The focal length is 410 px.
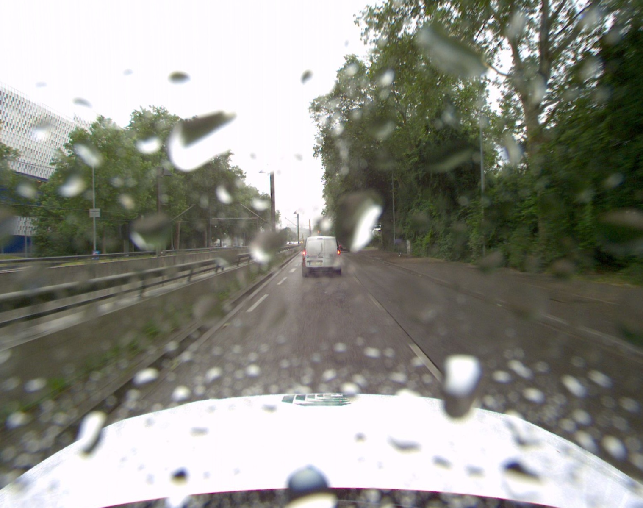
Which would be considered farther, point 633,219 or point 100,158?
point 100,158

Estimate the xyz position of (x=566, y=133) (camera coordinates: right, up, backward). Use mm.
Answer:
(8601, 4188, -14532)

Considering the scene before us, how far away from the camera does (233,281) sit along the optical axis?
11.7 metres

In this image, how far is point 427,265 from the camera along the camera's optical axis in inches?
889

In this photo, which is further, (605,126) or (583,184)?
(583,184)

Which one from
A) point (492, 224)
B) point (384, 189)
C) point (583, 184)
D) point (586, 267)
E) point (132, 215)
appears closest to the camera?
point (583, 184)

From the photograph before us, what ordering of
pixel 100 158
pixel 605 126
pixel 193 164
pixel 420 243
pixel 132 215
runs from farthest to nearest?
pixel 193 164 → pixel 132 215 → pixel 100 158 → pixel 420 243 → pixel 605 126

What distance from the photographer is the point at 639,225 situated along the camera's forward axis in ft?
38.2

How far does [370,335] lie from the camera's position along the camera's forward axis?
6669mm

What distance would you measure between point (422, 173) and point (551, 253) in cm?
1301

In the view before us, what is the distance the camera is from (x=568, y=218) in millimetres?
16251

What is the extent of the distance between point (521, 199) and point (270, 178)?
604 inches

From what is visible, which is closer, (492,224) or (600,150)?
(600,150)

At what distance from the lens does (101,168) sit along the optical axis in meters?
43.5

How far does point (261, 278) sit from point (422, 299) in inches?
263

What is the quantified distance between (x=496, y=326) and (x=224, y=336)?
477 cm

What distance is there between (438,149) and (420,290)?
1741 centimetres

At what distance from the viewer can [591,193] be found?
1375 centimetres

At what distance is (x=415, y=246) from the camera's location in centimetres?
3837

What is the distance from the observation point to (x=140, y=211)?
53.9 meters

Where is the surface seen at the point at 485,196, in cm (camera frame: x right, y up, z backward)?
(857, 301, -2170)

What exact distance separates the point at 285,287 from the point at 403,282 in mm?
4516

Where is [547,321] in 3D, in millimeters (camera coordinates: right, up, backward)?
(4307, -1261, -8022)
